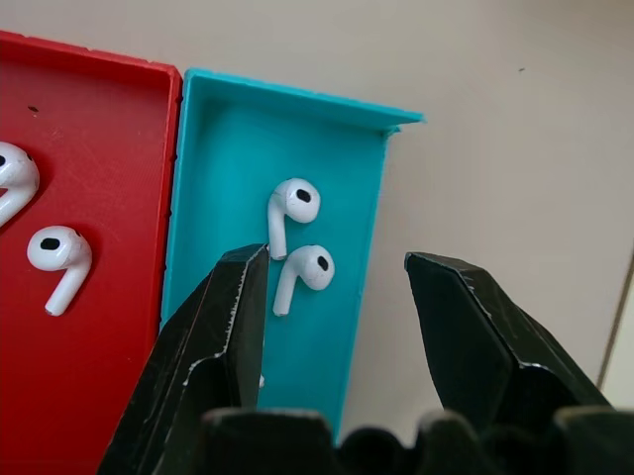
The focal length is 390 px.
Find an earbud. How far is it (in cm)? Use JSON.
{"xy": [57, 247], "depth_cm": 12.7}
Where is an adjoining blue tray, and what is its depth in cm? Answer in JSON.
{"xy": [252, 136], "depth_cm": 14.0}
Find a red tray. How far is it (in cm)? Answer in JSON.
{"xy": [93, 114], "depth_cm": 13.0}
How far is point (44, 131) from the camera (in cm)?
12.7
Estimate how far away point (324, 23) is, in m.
0.143
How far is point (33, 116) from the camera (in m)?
0.126
